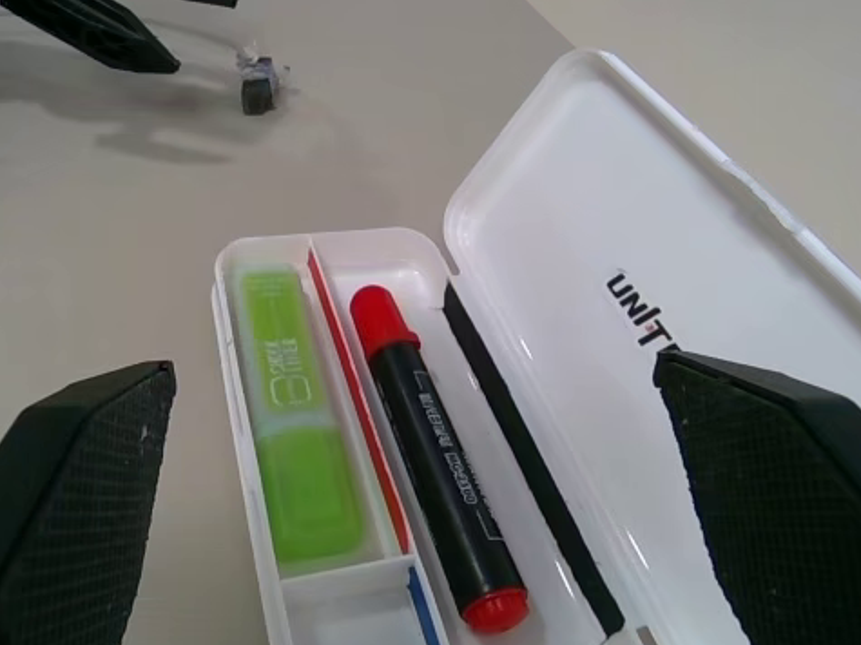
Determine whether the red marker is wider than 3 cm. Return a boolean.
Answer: False
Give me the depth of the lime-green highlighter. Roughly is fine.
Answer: Roughly 22 cm.
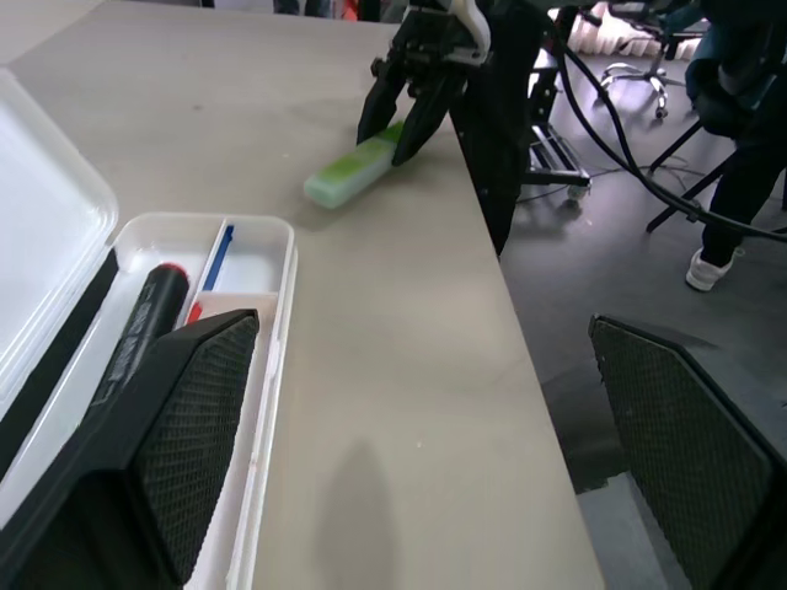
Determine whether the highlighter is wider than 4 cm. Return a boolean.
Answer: False
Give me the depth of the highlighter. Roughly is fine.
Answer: Roughly 32 cm.
